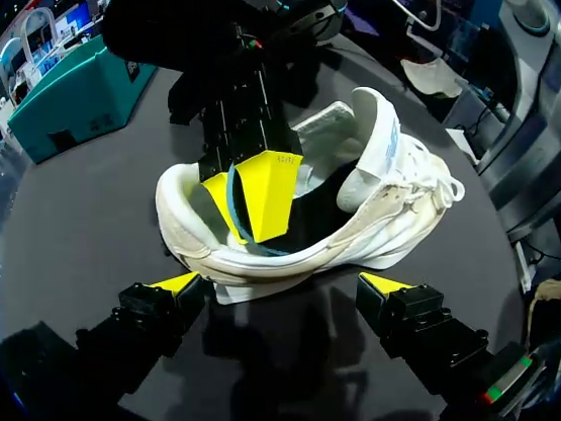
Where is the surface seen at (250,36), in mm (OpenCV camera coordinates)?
(-16, -84, 78)

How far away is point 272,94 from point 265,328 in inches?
6.74

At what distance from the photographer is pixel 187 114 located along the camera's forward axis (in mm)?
128

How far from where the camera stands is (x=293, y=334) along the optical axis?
16.2 centimetres

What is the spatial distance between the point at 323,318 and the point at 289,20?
0.698 feet

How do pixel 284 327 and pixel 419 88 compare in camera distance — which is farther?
pixel 419 88

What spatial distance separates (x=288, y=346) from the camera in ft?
0.512

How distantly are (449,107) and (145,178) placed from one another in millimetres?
2082

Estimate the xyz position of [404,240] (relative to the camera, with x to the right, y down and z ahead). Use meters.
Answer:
(0.093, 0.024, 0.141)

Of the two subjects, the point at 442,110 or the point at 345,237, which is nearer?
the point at 345,237

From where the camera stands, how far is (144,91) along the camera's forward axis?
320 mm

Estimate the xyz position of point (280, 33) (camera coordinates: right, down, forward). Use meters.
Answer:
(-0.001, -0.086, 0.079)

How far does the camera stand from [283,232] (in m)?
0.099

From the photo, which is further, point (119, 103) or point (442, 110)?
point (442, 110)

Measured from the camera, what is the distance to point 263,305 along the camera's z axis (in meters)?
0.173

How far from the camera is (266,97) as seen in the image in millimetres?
85

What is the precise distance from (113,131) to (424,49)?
4.936 metres

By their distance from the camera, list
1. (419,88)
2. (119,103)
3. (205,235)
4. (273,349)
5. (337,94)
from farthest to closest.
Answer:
(419,88) → (337,94) → (119,103) → (273,349) → (205,235)

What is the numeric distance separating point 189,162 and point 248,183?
0.182m

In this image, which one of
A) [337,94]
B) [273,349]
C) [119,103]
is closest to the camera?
[273,349]

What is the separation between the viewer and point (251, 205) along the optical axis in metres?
0.092

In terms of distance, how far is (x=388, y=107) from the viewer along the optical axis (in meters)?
0.080

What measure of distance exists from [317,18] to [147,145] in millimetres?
274
